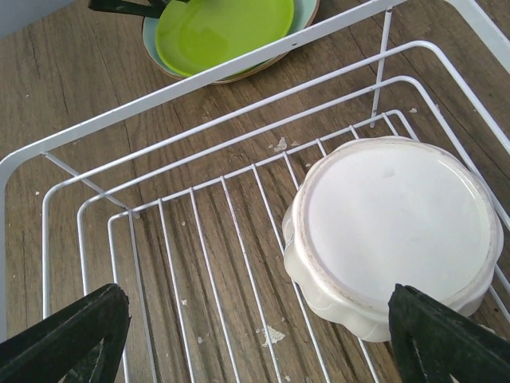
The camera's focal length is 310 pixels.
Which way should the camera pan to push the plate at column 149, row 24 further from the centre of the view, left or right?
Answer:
Right.
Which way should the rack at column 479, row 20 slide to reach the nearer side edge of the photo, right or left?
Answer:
Right.
